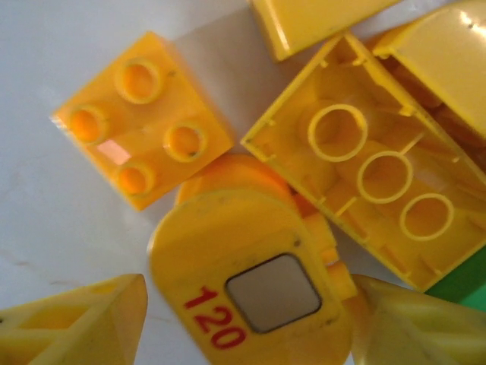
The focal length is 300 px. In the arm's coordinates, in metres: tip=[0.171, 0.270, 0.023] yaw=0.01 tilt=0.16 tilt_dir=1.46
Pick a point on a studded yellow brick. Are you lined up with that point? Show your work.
Studded yellow brick: at (140, 118)
Spot straight below the gripper: (245, 289)
Gap right in the image ≈ -0.024 m
Gap up in the image ≈ 0.054 m
Image right, in the arm's axes = (cos(yaw), sin(yaw)) = (cos(0.01), sin(0.01)) = (1.000, 0.010)
Image up, in the arm's axes = (-sin(yaw), cos(yaw)) = (-0.010, 1.000)
Move = gap right · image right + gap up · image up = -0.024 · (1.000, 0.010) + 0.054 · (-0.010, 1.000) = (-0.025, 0.054) m
Target = tip + move = (0.171, 0.270) + (-0.025, 0.054) = (0.146, 0.324) m
Length of the move = √((-0.025)² + 0.054²) = 0.060 m
Lined up (within 0.02 m)? 0.060 ≥ 0.02, so no
